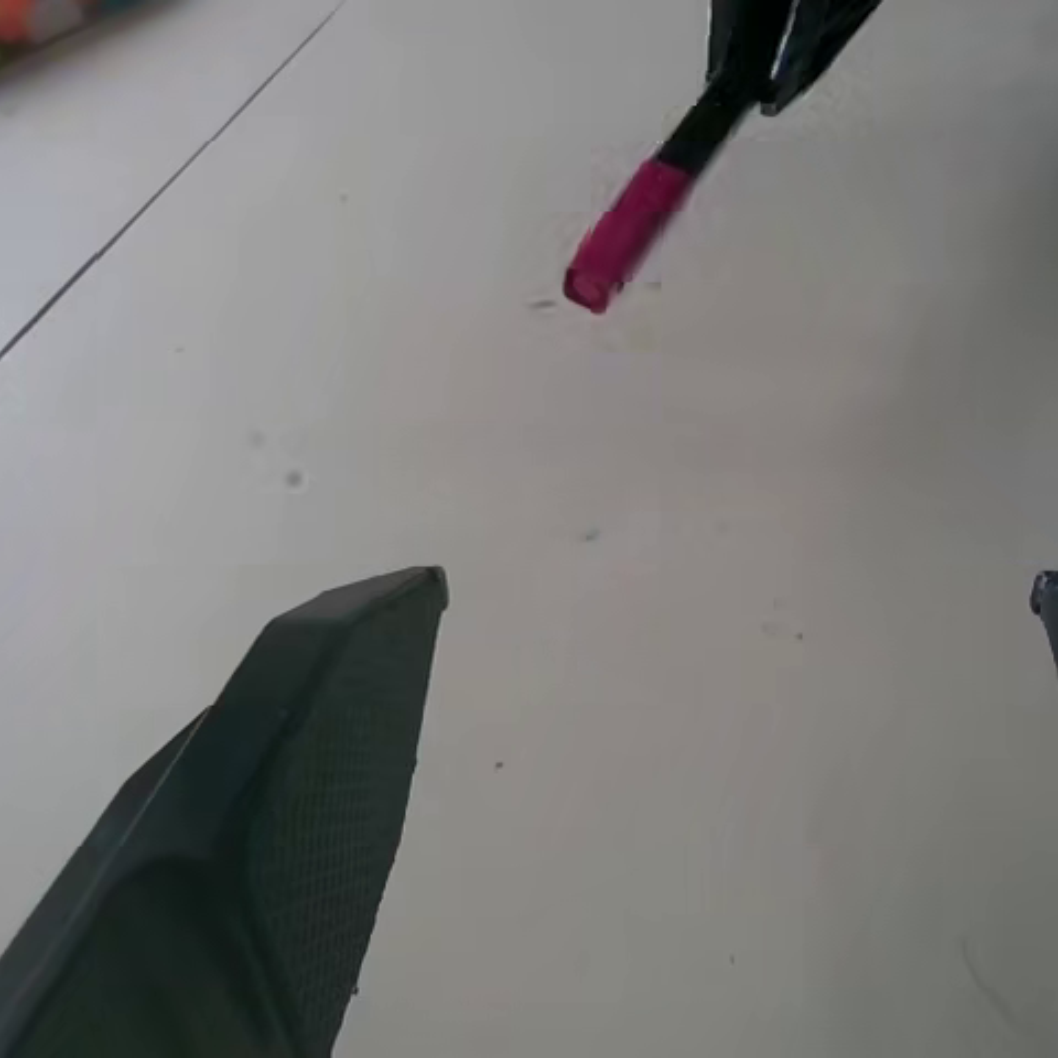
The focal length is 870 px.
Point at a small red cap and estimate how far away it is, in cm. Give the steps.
Location: (613, 247)
Endpoints: (576, 304), (671, 168)
Apparent span = √((671 - 576)² + (304 - 168)²) = 166 px
Physical span ≈ 3.2 cm
Depth = focal length × physical span / apparent span = 870 × 3.2 / 166 = 16.8 cm
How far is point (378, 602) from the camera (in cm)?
8.2
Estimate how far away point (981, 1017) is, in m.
0.112
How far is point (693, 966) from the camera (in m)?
0.129
